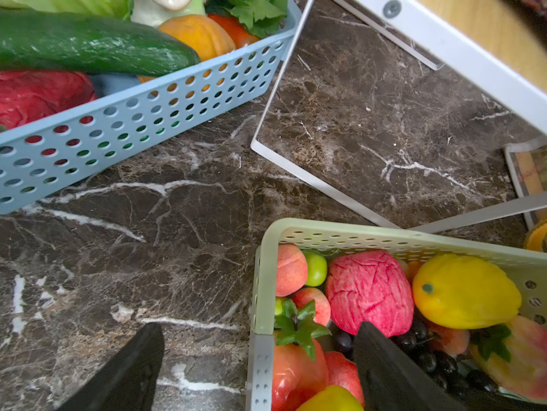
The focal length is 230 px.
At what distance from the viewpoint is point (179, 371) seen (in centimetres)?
17.8

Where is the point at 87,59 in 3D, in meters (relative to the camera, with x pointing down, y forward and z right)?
(-0.084, 0.133, -0.115)

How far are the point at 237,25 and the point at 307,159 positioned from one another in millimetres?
142

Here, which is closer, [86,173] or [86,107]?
[86,107]

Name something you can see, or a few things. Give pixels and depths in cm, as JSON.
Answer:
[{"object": "cucumber", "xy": [56, 42], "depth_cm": 12.4}]

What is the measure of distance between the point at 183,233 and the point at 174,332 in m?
0.077

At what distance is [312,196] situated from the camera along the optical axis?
0.258 metres

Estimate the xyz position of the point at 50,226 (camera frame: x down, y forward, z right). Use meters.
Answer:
(0.016, 0.174, -0.183)

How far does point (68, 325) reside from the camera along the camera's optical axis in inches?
6.41

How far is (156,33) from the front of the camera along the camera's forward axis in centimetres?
14.5

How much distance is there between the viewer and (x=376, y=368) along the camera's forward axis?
0.265 feet

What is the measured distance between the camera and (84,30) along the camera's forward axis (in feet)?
0.421

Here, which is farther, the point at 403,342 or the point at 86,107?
the point at 403,342

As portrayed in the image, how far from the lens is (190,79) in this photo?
0.169 m

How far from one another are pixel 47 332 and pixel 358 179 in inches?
12.58

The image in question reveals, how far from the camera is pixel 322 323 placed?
0.191 metres

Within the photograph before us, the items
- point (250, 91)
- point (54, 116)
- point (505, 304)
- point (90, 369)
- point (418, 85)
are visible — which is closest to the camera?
point (54, 116)

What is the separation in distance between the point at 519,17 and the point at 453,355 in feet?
0.826
